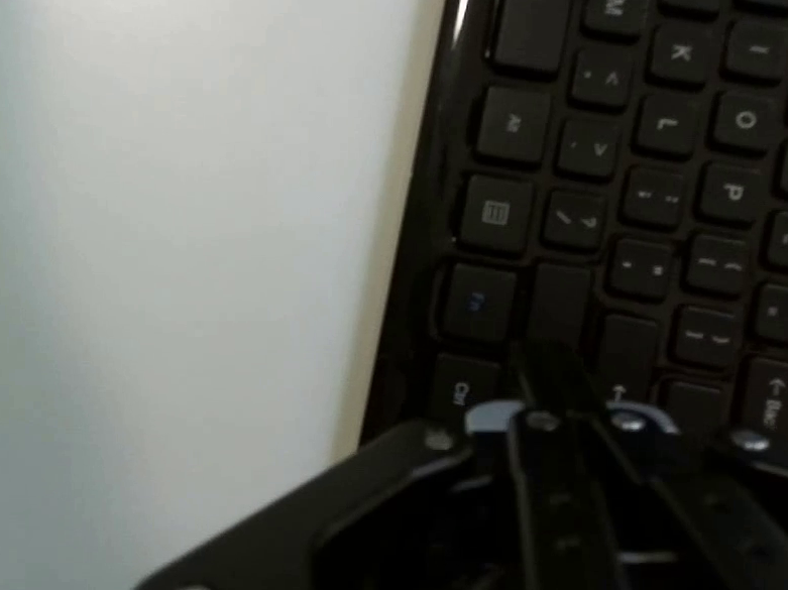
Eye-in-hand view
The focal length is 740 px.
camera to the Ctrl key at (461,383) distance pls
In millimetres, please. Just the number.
192
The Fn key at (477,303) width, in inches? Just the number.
0.7
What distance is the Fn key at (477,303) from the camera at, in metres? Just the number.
0.192
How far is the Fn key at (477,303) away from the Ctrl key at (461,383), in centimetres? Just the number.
2.1
